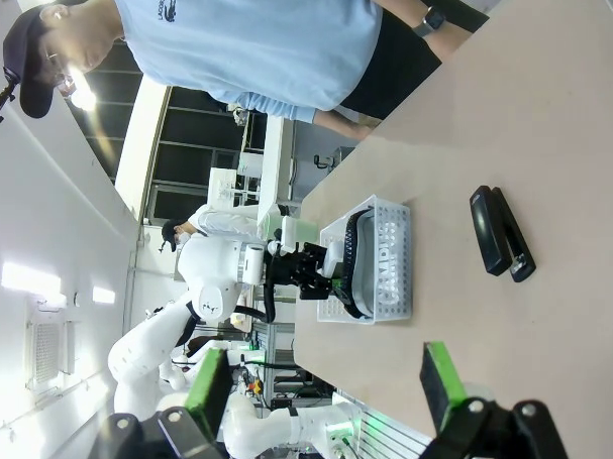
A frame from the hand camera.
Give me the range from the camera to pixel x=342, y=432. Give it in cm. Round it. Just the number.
95
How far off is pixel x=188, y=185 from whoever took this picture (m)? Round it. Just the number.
5.17
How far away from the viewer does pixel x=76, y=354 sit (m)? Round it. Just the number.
2.74
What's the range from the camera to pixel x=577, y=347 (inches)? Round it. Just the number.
11
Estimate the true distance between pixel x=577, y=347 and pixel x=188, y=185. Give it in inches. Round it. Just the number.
211
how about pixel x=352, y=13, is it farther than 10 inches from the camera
Yes
